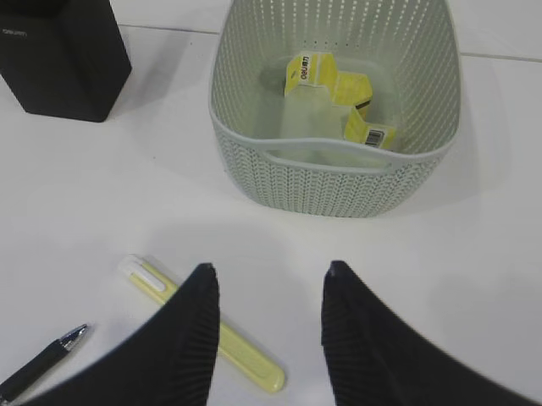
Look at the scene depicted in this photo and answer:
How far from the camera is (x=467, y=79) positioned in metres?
0.39

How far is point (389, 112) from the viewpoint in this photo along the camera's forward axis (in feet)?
1.19

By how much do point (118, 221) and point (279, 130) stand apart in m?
0.15

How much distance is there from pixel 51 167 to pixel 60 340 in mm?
146

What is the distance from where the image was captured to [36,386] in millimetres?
246

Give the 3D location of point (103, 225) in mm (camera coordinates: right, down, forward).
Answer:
(-124, 29, 306)

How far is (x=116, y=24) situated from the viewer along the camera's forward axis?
0.36 metres

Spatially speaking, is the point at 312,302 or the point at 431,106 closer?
the point at 312,302

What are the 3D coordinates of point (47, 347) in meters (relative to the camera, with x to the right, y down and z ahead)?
(-0.134, 0.096, 0.250)

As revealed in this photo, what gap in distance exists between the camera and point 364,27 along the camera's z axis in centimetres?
38.1

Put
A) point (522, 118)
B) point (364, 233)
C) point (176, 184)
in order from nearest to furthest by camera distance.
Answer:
point (364, 233)
point (176, 184)
point (522, 118)

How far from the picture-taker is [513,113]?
0.37 meters

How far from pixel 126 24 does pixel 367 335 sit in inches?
17.60

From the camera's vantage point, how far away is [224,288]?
0.28 metres

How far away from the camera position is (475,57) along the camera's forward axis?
1.342 feet

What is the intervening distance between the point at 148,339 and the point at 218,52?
224mm

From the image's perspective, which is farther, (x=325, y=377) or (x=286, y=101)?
(x=286, y=101)

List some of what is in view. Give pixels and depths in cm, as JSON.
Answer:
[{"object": "waste paper", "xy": [331, 90], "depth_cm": 36.9}, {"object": "yellow pen", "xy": [246, 356], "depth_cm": 24.8}]
